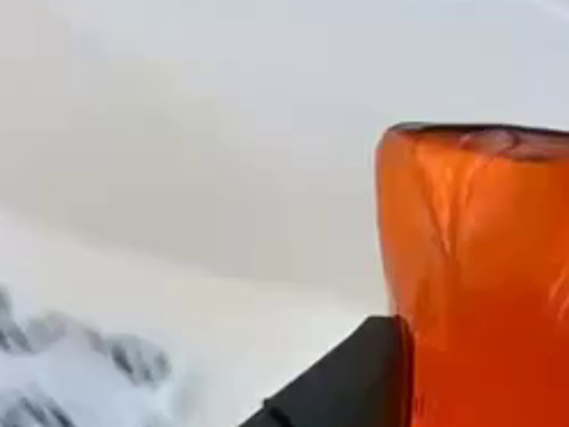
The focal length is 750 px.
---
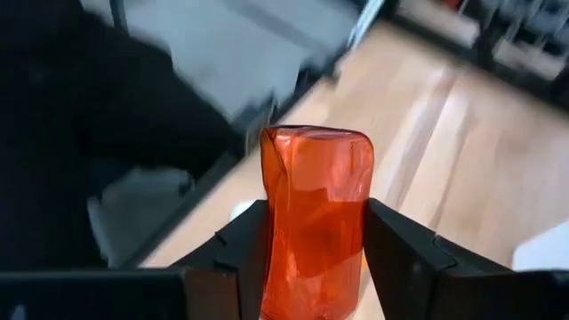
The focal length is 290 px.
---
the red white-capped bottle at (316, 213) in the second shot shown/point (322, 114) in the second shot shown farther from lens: Point (322, 114) in the second shot shown
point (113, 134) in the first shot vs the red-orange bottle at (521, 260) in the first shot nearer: The red-orange bottle at (521, 260) in the first shot
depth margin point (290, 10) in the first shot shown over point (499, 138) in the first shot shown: 122 millimeters
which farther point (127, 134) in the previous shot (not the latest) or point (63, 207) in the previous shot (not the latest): Point (63, 207) in the previous shot (not the latest)
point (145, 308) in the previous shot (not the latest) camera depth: 359 millimeters
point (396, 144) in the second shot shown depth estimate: 384 millimeters
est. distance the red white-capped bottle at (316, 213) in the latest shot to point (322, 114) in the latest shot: 311 millimeters
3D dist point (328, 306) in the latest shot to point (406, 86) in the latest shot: 433 millimeters
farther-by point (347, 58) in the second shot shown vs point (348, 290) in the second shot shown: 370 millimeters
